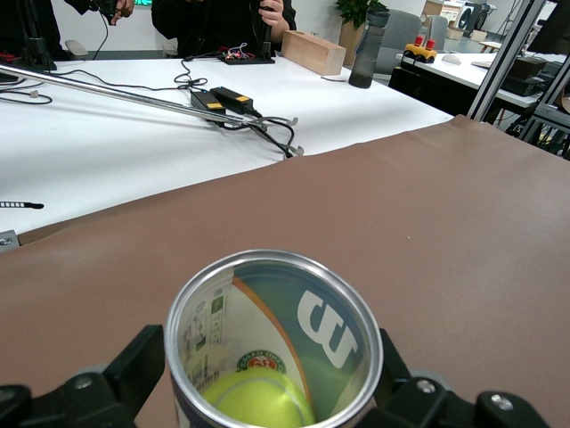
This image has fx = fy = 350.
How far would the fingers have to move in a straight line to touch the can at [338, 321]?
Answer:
approx 38 mm
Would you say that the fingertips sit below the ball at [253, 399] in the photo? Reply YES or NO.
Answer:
NO.
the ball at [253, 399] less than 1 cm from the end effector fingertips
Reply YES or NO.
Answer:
NO.
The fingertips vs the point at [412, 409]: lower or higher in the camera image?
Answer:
Higher.
